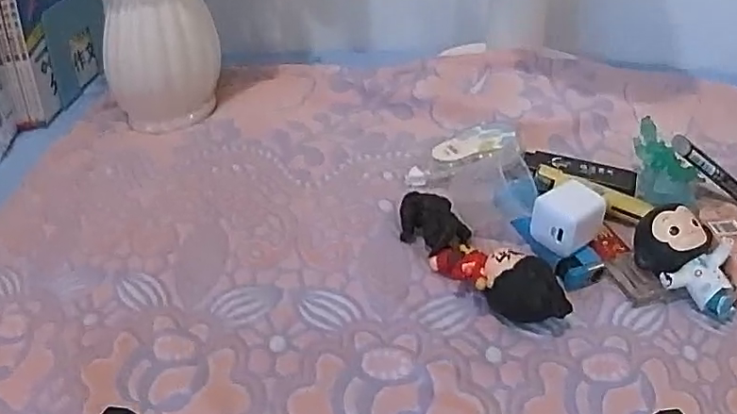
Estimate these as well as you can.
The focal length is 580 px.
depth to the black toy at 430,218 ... 30.1 centimeters
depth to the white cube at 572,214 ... 27.1 centimeters
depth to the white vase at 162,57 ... 37.4 centimeters
